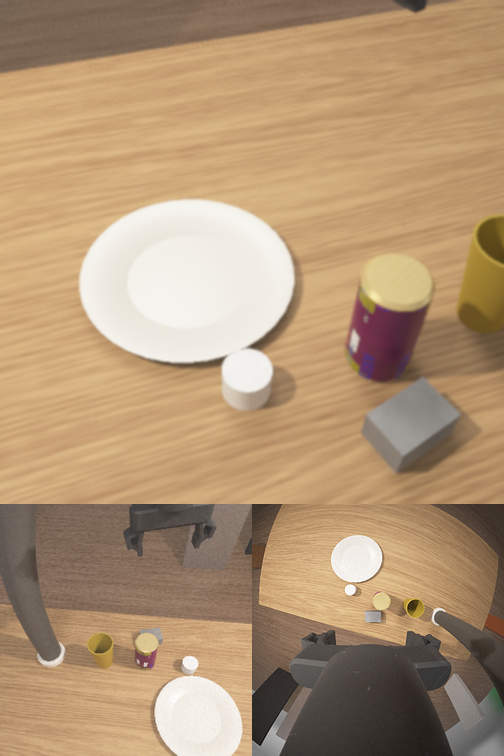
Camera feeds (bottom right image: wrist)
Operator: The cylinder seen at (350, 589): more than 94 centimeters from the lens or not? (yes/no)
Robot: no
Operator: The can seen at (381, 600): more than 70 centimeters from the lens or not? (yes/no)
Robot: no
Operator: The cup seen at (414, 607): more than 30 centimeters from the lens or not? (yes/no)
Robot: yes
Operator: The block seen at (372, 616): more than 89 centimeters from the lens or not? (yes/no)
Robot: no
Operator: The plate seen at (356, 558): more than 30 centimeters from the lens or not? (yes/no)
Robot: yes
Operator: Pixel (343, 545): more than 70 centimeters from the lens or not? (yes/no)
Robot: no
Operator: depth check: pixel (387, 507) vs pixel (279, 660), which is farther
Robot: It would be pixel (279, 660).
Operator: If you measured straight from the plate seen at (356, 558) to the block seen at (372, 616) with a ruler, what would you get?
Robot: Roughly 27.3 centimeters.
